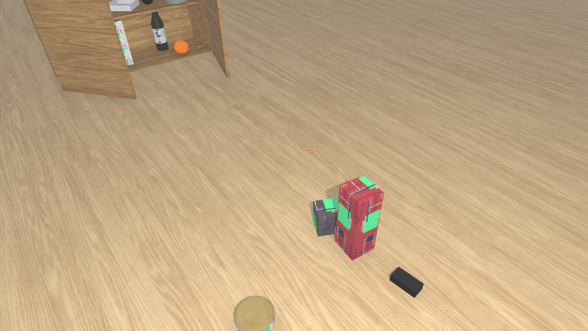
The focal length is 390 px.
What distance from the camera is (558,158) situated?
1.285m

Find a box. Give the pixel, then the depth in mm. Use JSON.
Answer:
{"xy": [357, 216], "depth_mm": 868}

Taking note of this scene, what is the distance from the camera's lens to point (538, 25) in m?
2.310

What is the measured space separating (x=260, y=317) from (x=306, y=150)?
2.153ft

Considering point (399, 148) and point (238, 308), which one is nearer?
point (238, 308)

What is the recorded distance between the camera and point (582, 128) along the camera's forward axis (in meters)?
1.426

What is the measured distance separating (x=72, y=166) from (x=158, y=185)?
33.0 centimetres

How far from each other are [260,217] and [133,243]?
1.118 ft

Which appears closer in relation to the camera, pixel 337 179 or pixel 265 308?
pixel 265 308

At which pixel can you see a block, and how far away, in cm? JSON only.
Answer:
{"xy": [406, 282], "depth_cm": 88.9}

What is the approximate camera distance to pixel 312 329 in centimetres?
82.6

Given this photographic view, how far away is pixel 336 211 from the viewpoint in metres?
1.002

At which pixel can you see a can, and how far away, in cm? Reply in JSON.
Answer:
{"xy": [254, 314], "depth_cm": 81.6}

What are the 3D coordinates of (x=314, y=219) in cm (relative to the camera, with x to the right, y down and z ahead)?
(5.5, 14.8, 105.7)

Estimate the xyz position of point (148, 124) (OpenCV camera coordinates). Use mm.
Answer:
(-559, -158, 1483)

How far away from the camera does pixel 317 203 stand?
102.6 cm

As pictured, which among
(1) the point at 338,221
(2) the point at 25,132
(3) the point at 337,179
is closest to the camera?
(1) the point at 338,221

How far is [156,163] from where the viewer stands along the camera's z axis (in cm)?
128.8

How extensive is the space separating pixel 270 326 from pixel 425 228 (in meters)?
0.501

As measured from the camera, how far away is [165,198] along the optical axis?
1.153 meters
